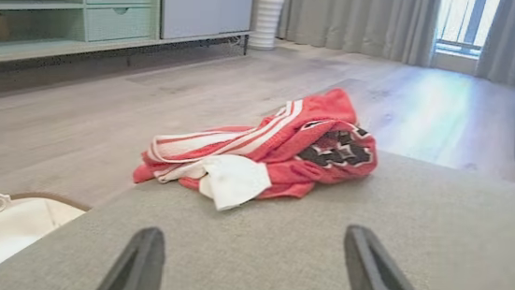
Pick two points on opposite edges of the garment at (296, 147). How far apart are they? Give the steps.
Real size ≈ 17.4 cm
Opposite edges: (176, 180), (364, 130)
Size in pixels = sqrt((364 - 176)^2 + (180 - 130)^2) = 195 px
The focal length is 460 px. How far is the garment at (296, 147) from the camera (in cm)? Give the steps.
Depth = focal length * real size / size in pixels = 460 * 17.4 / 195 = 41.0 cm
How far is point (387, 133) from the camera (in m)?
1.885
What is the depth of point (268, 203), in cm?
38.4
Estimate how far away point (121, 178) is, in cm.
126.0
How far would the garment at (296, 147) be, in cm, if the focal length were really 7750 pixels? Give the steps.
Depth = focal length * real size / size in pixels = 7750 * 17.4 / 195 = 691.5 cm
